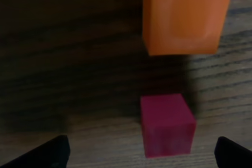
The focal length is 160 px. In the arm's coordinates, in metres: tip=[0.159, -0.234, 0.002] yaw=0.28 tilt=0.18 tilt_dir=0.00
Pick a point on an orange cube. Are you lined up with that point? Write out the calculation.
Orange cube: pixel (185, 26)
Spot straight below the gripper: (138, 127)
Offset right in the image ≈ 0.015 m
Offset up in the image ≈ 0.071 m
Image right, in the arm's axes = (cos(yaw), sin(yaw)) = (cos(0.28), sin(0.28)) = (0.961, 0.276)
Image up, in the arm's axes = (-sin(yaw), cos(yaw)) = (-0.276, 0.961)
Move = offset right × image right + offset up × image up = 0.015 × (0.961, 0.276) + 0.071 × (-0.276, 0.961) = (-0.005, 0.072) m
Target = tip + move = (0.159, -0.234) + (-0.005, 0.072) = (0.154, -0.162) m
Length of the move = √((-0.005)² + 0.072²) = 0.072 m
Lined up (within 0.02 m)? 0.072 ≥ 0.02, so no
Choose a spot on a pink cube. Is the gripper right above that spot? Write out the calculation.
Pink cube: pixel (168, 124)
Spot straight below the gripper: (138, 127)
Offset right in the image ≈ 0.013 m
Offset up in the image ≈ 0.026 m
Image right, in the arm's axes = (cos(yaw), sin(yaw)) = (cos(0.28), sin(0.28)) = (0.961, 0.276)
Image up, in the arm's axes = (-sin(yaw), cos(yaw)) = (-0.276, 0.961)
Move = offset right × image right + offset up × image up = 0.013 × (0.961, 0.276) + 0.026 × (-0.276, 0.961) = (0.005, 0.029) m
Target = tip + move = (0.159, -0.234) + (0.005, 0.029) = (0.164, -0.205) m
Length of the move = √(0.005² + 0.029²) = 0.029 m
Lined up (within 0.02 m)? 0.029 ≥ 0.02, so no
